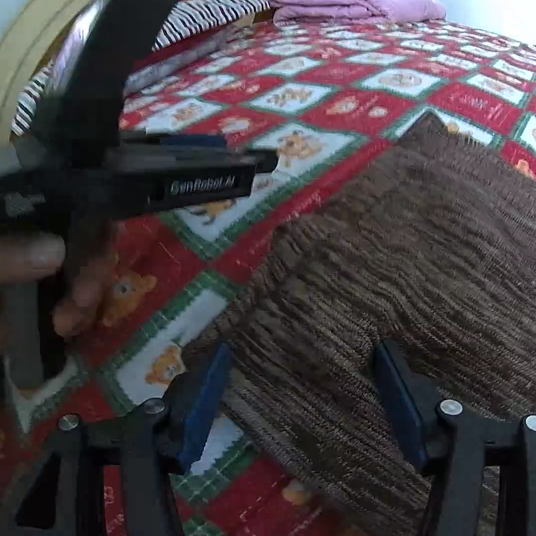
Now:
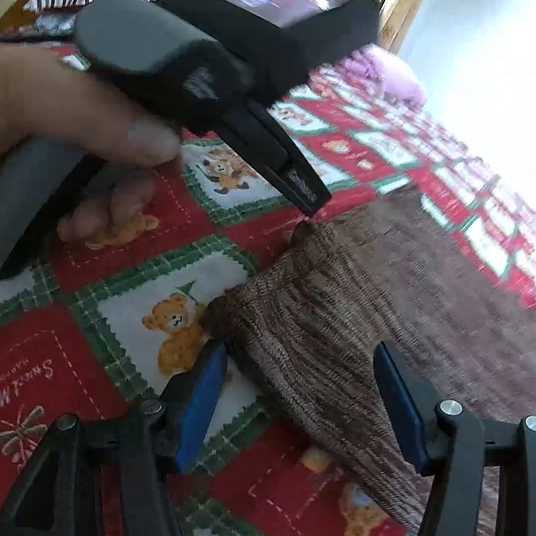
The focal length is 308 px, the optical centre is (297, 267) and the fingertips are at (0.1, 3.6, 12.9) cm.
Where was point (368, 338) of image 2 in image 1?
[354, 342]
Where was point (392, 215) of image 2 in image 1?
[404, 162]
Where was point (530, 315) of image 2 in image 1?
out of view
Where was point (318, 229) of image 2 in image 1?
[292, 228]
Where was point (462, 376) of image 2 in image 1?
[509, 356]
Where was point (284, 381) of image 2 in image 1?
[255, 413]
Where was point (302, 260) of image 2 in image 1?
[278, 268]
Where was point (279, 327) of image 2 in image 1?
[250, 357]
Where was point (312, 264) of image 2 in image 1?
[289, 269]
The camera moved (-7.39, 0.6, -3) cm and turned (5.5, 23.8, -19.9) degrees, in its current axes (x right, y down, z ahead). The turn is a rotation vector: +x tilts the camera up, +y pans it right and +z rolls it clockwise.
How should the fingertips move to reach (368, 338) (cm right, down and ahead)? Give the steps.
Same point in image 1: (354, 342)
Lens distortion: small
Without the rotation = (354, 342) rotated by (-5.5, -23.8, 19.9) degrees = (190, 370)
Disparity in x = 190 - 368 = -178 px
Pixels from centre = 190 - 297 = -107 px
Depth = (focal length * move right - pixels from centre * move ahead) / disparity = (308 * (-7.39) - (-107) * (-3)) / (-178) = (-2276.12 - 321) / (-178) = -2597.12 / (-178) = 14.6 cm
Right of the camera: about 3.5 cm
Down from the camera: about 3.5 cm
From the fingertips = (right, down, depth) - fingertips = (3.5, 3.5, 14.6) - (0.1, 3.6, 12.9) = (3.4, -0.1, 1.7) cm
Between the fingers? no
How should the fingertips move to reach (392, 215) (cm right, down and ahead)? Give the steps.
Same point in image 1: (404, 162)
Lens distortion: noticeable, but triangulation still works here
Without the rotation = (404, 162) rotated by (-5.5, -23.8, 19.9) degrees = (295, 217)
Disparity in x = 295 - 392 = -97 px
Pixels from centre = 295 - 297 = -2 px
Depth = (focal length * move right - pixels from centre * move ahead) / disparity = (308 * (-7.39) - (-2) * (-3)) / (-97) = (-2276.12 - 6) / (-97) = -2282.12 / (-97) = 23.5 cm
Right of the camera: about 7.5 cm
Down from the camera: about -4.1 cm
From the fingertips = (right, down, depth) - fingertips = (7.5, -4.1, 23.5) - (0.1, 3.6, 12.9) = (7.4, -7.7, 10.6) cm
Between the fingers? no
